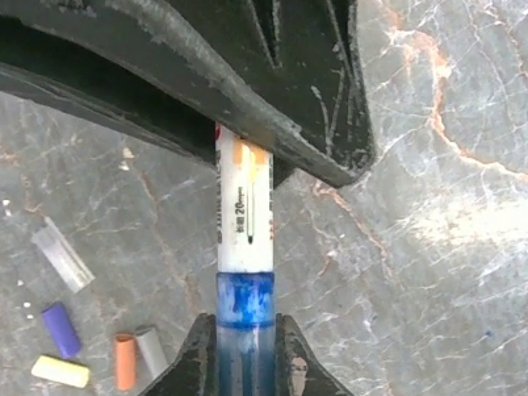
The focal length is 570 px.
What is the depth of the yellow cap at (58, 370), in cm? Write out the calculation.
True size ≈ 3.4 cm
Edges: (34, 364), (88, 378)
Apparent size = √((88 - 34)² + (378 - 364)²) = 56 px
Distance from the camera = focal length · true size / apparent size = 570 · 3.4 / 56 = 34.6 cm
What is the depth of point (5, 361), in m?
0.34
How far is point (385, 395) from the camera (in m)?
0.32
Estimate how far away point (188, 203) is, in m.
0.31
